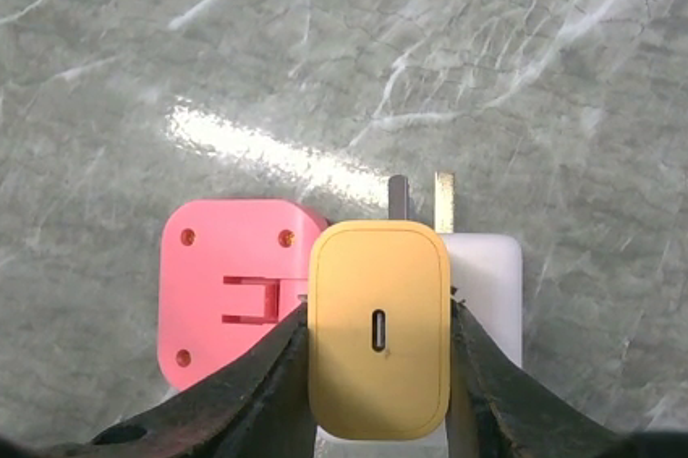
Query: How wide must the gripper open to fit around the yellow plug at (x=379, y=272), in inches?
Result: 1.1
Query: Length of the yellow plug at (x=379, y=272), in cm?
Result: 4.3
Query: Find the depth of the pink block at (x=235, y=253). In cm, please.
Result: 20.6
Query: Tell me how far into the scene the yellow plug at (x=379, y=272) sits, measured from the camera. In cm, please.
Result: 12.4
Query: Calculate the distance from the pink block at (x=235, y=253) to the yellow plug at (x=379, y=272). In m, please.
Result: 0.096
